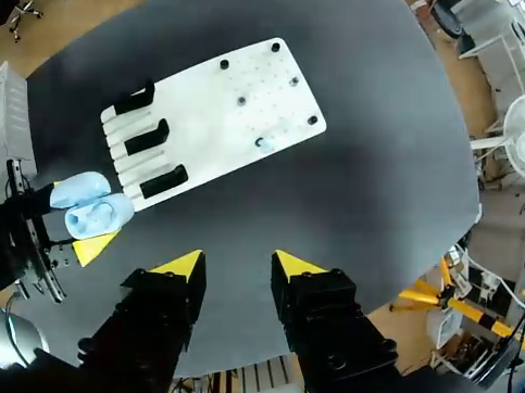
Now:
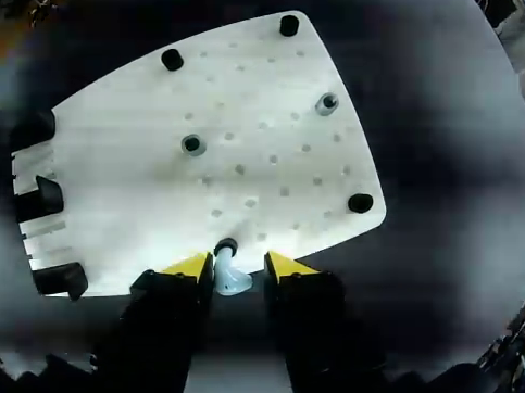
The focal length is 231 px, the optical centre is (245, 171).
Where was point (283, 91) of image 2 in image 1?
[275, 78]
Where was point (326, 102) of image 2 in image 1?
[293, 81]
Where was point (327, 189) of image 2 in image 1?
[298, 116]
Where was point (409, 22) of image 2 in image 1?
[339, 33]
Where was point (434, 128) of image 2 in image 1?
[350, 88]
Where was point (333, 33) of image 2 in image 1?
[296, 48]
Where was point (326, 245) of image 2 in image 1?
[301, 139]
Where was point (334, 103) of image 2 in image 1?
[296, 81]
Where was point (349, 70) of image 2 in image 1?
[304, 65]
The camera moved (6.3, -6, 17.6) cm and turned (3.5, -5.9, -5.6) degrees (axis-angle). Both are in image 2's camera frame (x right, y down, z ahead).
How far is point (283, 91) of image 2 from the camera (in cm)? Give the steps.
Match in image 1: (275, 78)
Lens distortion: too large to triangulate
Depth ≈ 13.2 cm
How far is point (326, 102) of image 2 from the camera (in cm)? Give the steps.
Match in image 1: (293, 81)
Lens distortion: too large to triangulate
Depth ≈ 12.1 cm
